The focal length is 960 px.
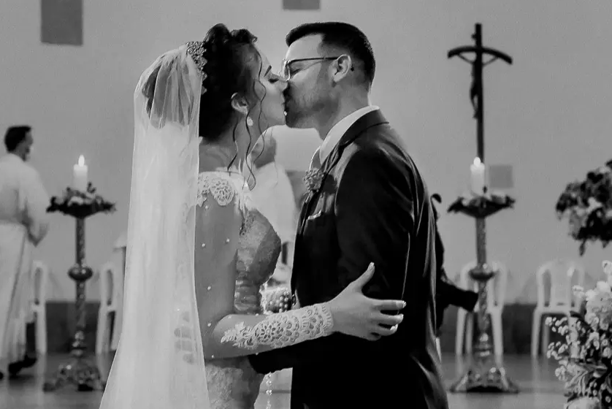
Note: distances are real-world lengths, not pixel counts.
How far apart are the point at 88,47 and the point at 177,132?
7.59 m

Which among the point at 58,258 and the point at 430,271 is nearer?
the point at 430,271

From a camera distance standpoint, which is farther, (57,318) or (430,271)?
(57,318)

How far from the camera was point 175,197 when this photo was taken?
2519 millimetres

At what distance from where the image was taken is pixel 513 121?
32.1 ft

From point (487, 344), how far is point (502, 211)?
370cm

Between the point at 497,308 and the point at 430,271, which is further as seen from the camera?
the point at 497,308

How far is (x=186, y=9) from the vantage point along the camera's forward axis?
9930 mm

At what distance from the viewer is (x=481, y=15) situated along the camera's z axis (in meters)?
9.88

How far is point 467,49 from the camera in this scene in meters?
6.74

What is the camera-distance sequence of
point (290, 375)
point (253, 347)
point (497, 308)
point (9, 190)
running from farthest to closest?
point (497, 308)
point (9, 190)
point (290, 375)
point (253, 347)

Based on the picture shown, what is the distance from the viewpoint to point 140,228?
8.59 feet

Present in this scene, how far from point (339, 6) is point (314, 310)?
8.08 m

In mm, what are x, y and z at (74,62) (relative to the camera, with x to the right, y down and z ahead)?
(-2355, -1448, 9737)

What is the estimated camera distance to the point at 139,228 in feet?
8.60

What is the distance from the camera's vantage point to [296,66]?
2459 millimetres

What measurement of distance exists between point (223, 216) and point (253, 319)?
272mm

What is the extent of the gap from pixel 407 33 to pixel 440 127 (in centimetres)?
103

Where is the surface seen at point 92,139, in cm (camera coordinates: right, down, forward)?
(-217, -66, 969)

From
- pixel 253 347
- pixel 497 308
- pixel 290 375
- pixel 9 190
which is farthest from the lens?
pixel 497 308

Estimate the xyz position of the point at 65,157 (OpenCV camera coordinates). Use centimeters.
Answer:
(-243, -48, 962)

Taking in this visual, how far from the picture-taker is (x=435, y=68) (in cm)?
994

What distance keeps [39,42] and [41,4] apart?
0.40 meters
